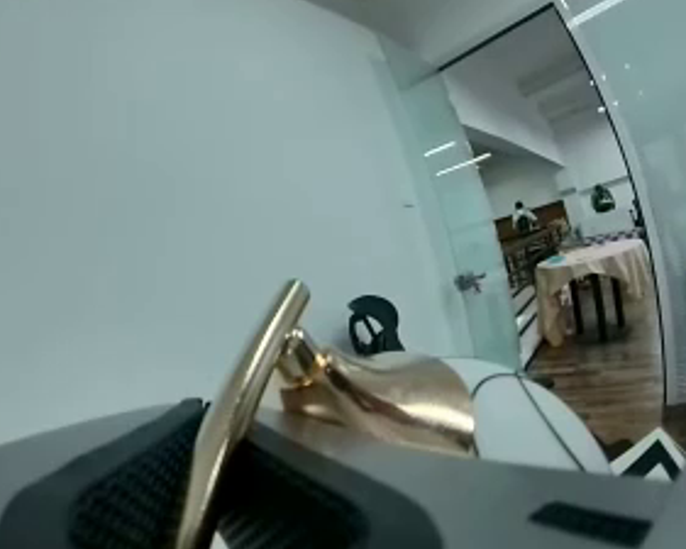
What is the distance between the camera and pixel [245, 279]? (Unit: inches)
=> 39.3 in
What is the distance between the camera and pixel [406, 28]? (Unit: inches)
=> 93.5 in
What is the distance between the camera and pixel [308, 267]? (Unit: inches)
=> 47.0 in
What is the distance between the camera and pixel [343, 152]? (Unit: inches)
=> 56.5 in
